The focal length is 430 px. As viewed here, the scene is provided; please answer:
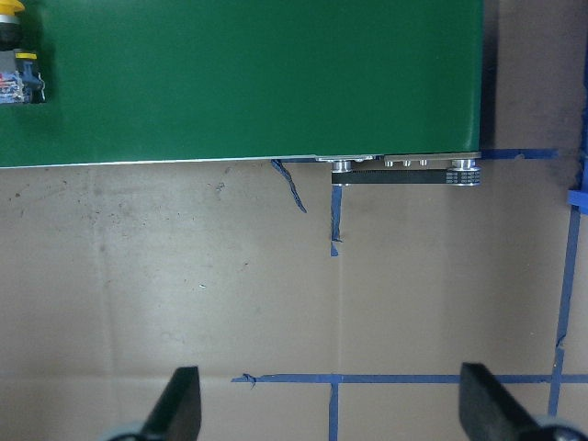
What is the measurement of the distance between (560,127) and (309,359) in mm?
344

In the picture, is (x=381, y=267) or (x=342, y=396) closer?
(x=381, y=267)

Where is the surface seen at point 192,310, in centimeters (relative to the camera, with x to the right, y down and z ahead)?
(-11.0, 9.4, 45.8)

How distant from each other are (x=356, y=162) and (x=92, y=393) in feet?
1.286

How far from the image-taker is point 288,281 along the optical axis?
448 millimetres

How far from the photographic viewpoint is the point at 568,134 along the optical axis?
407 mm

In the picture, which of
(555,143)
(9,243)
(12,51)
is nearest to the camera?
(12,51)

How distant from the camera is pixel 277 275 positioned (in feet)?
1.465

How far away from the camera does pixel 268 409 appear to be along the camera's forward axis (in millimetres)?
479

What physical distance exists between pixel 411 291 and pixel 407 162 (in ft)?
0.509

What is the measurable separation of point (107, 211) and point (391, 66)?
308mm

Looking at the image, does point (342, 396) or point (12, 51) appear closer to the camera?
point (12, 51)

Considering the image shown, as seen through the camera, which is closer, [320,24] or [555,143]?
[320,24]

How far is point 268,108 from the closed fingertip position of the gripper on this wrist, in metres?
0.240

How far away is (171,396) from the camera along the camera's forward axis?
12.4cm

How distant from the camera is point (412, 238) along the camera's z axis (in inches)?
17.06

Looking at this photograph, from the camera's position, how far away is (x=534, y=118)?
15.95 inches

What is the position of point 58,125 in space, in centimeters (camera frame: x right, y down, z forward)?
(-19.7, -8.0, 35.4)

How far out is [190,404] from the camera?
0.441 ft

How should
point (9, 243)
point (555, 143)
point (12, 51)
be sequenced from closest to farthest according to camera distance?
1. point (12, 51)
2. point (555, 143)
3. point (9, 243)

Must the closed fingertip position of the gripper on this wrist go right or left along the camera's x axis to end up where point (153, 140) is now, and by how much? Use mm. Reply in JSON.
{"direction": "left", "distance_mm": 129}

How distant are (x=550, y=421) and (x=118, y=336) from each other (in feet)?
1.592

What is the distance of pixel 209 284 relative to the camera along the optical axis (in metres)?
0.451

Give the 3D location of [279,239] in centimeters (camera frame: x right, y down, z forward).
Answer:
(-1.6, 1.8, 43.8)

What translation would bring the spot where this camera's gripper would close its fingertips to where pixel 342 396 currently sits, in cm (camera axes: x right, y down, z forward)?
(4.0, 13.6, 31.2)

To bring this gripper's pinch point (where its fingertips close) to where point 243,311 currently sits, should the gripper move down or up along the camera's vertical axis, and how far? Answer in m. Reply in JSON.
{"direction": "down", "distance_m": 0.038}

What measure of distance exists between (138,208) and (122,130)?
0.106m
